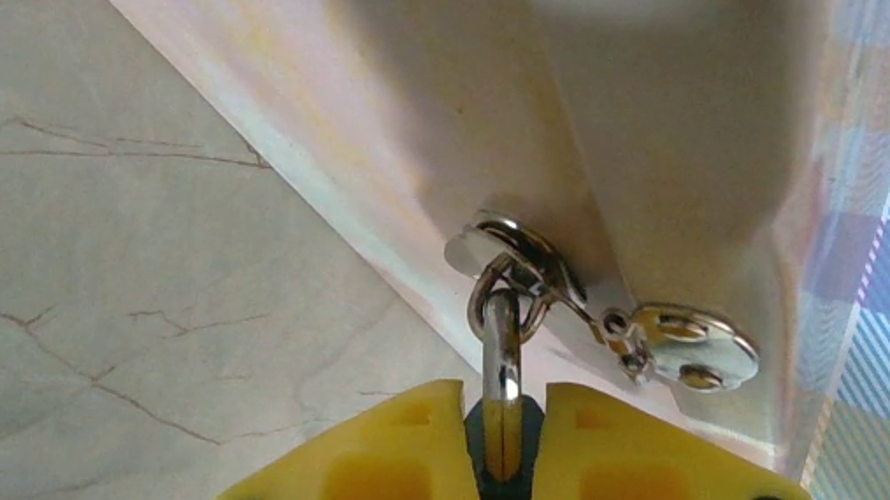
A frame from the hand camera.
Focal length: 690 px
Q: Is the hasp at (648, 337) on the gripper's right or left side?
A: Right.
